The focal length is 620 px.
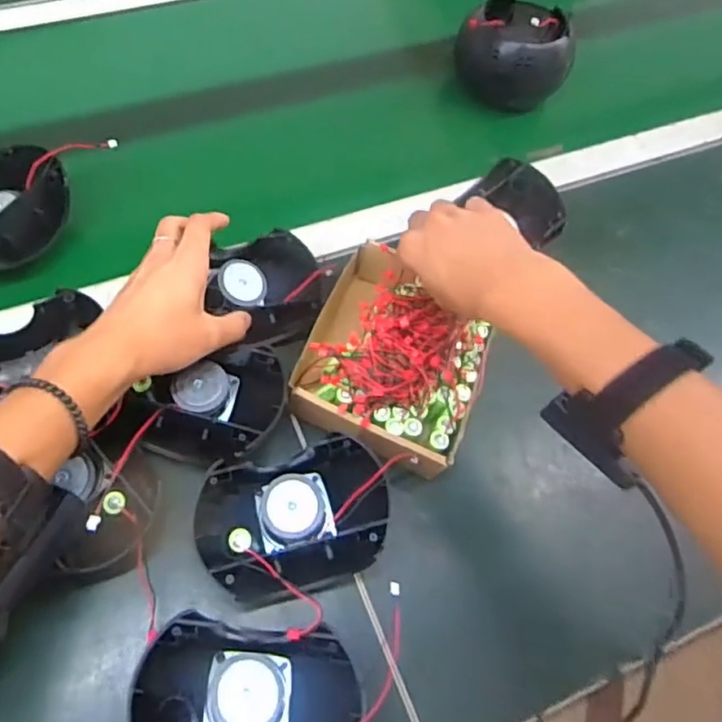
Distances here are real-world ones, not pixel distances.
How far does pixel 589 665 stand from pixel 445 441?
0.211 m

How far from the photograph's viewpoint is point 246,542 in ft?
1.376

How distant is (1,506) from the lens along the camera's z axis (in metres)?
0.317

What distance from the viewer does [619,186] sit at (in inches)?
27.76

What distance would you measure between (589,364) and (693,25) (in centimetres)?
157.2

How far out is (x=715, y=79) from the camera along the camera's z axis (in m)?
1.603

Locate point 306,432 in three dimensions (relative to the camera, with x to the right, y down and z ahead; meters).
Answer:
(-0.050, 0.055, 0.529)

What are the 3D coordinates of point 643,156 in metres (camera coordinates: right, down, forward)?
(0.313, -0.238, 0.719)

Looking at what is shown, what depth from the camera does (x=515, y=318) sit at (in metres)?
0.404

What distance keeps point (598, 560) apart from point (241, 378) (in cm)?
31.4

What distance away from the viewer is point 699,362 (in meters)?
0.376

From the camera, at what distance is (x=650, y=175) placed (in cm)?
71.0

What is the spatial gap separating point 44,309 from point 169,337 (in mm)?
150

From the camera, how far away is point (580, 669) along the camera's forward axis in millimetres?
542

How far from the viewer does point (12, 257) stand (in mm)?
506

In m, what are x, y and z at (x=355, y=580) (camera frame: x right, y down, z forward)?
(-0.009, 0.157, 0.482)

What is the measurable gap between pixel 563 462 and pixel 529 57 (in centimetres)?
43.5
